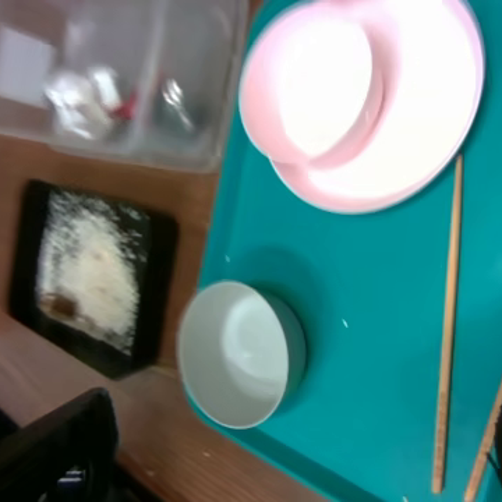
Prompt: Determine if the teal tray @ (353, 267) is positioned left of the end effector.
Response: No

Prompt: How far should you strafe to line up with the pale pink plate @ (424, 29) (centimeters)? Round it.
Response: I'd say 9 centimetres to the right.

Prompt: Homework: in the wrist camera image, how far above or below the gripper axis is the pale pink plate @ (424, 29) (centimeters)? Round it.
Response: About 8 centimetres up.

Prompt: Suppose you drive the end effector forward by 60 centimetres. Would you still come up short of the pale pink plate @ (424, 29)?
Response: No

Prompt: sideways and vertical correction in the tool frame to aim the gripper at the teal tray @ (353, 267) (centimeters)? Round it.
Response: You'd move 4 centimetres to the right and 9 centimetres down.

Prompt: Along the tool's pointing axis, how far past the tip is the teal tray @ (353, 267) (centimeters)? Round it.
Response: Around 25 centimetres forward.

